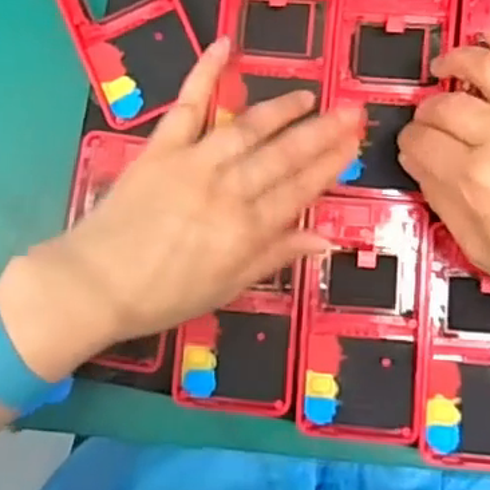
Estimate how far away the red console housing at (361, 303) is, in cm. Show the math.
Opposite edges: (370, 193), (357, 441)
True span ≈ 12.8 cm
Span in the image = √((370 - 357)² + (441 - 193)²) = 248 px
Focal length ≈ 770 px
Distance = focal length · true span / span in the image = 770 · 12.8 / 248 = 39.7 cm
